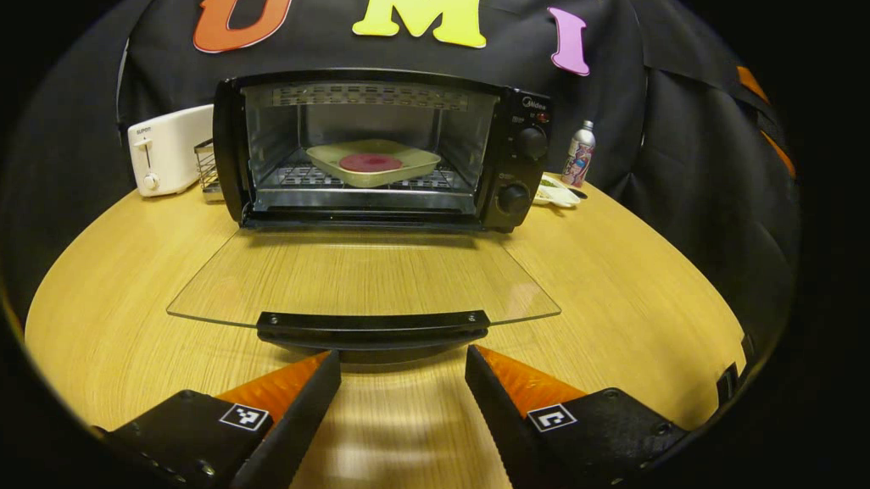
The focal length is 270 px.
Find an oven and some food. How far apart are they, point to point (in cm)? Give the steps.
Oven: pixel (423, 164), depth ~ 31.4 cm
Food: pixel (359, 163), depth ~ 29.9 cm
Offset across the image ~ 7.4 cm
Depth offset = 31.4 - 29.9 = 1.5 cm
Distance = sqrt(offset across the image**2 + depth offset**2) = sqrt(7.4**2 + 1.5**2) = 7.6 cm
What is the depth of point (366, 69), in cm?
17.7
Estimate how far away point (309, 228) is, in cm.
28.4
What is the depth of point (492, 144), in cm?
23.0
